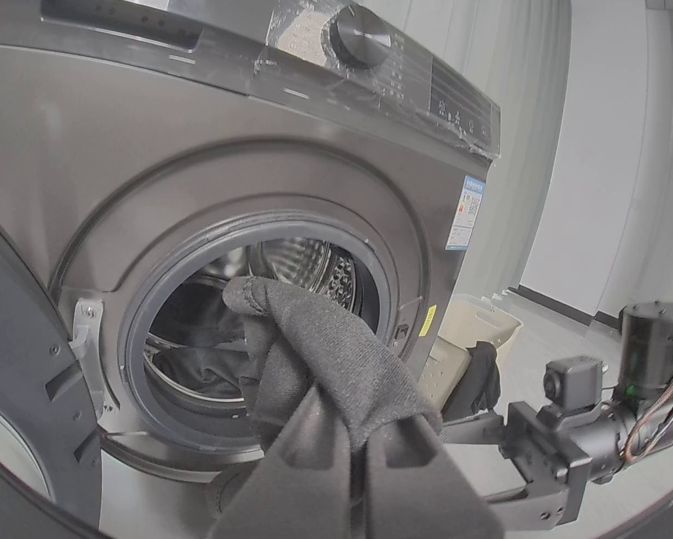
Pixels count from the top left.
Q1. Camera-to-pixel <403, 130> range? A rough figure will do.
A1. 0.27 metres.

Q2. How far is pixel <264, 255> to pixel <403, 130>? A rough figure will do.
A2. 0.41 metres.

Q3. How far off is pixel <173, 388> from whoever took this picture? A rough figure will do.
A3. 0.35 metres.

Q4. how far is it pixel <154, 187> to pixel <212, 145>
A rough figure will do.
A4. 0.05 metres.

